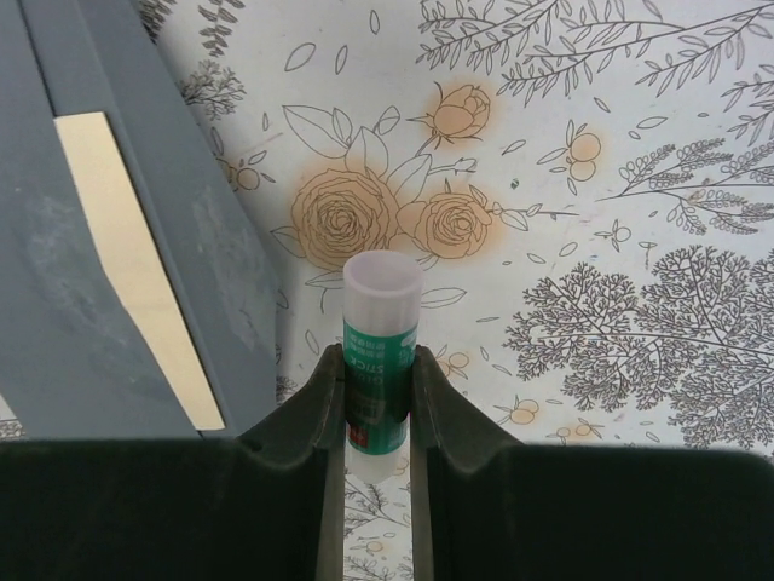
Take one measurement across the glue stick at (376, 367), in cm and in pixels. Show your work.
Real size: about 1.7 cm
Edges: (345, 367), (410, 367)
Size in the image = 410 - 345 = 65 px
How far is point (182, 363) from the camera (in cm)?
21.2
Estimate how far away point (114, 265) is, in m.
0.19
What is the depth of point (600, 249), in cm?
17.9
